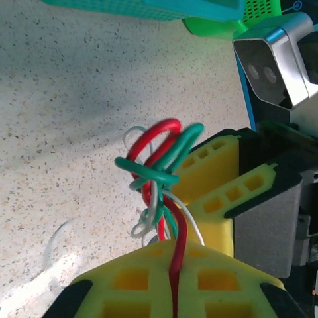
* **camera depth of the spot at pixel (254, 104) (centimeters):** 62.3
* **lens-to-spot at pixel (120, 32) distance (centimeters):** 31.2
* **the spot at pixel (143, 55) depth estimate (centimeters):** 33.9
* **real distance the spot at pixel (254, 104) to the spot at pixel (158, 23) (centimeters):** 35.1
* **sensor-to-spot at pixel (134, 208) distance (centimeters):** 30.8
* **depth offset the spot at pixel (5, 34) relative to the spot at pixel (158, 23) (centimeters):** -15.2
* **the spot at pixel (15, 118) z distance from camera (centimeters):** 21.8
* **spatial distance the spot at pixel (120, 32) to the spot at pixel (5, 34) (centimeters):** 13.5
